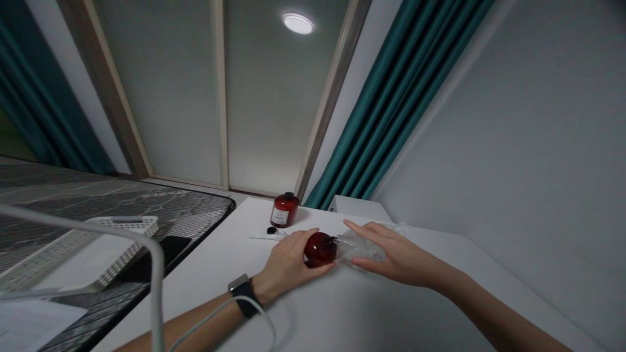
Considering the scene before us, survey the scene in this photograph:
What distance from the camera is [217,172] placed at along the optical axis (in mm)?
1646

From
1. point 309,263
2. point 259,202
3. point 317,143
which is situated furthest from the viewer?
point 317,143

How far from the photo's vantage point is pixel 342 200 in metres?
1.289

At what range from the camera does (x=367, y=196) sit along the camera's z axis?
1.405 meters

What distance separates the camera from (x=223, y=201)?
2.713 ft

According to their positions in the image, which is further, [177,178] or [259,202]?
[177,178]

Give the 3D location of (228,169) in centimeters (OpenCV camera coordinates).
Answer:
(-91.7, -12.4, 166.6)

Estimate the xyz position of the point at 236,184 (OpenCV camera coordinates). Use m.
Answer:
(-0.896, 0.094, 1.820)

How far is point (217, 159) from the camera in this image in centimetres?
153.9

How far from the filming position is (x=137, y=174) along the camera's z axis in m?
1.764

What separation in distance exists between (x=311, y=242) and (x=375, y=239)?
4.59 inches

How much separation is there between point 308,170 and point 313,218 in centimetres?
88.6

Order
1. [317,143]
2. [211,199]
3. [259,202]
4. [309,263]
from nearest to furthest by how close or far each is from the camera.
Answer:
[309,263], [259,202], [211,199], [317,143]

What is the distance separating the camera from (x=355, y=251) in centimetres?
24.6

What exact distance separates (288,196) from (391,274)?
0.307m

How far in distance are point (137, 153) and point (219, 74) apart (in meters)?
1.466

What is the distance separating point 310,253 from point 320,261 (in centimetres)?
2.7

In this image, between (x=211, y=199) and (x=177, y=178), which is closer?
(x=211, y=199)

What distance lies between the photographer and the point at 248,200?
597mm

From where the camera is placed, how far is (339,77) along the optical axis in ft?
3.140

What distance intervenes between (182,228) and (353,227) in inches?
27.97

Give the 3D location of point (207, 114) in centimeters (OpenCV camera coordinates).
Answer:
(-87.9, -70.9, 128.6)

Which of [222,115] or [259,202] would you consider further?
[222,115]
